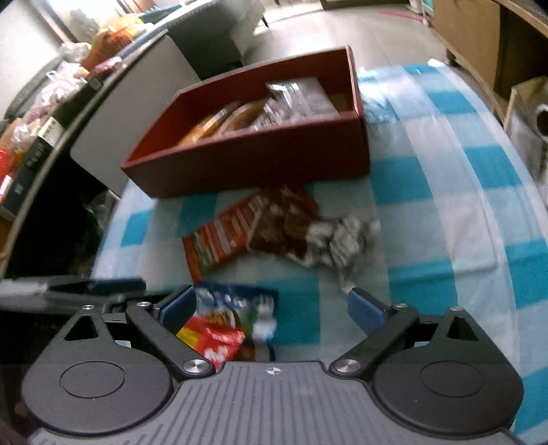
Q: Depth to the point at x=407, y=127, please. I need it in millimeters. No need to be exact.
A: 239 millimeters.
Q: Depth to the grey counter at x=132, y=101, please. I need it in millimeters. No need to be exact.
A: 533 millimeters.
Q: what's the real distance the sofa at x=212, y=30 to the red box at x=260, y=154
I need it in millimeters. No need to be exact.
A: 867 millimeters.
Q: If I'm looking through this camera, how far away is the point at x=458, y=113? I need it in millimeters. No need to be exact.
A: 220 millimeters.
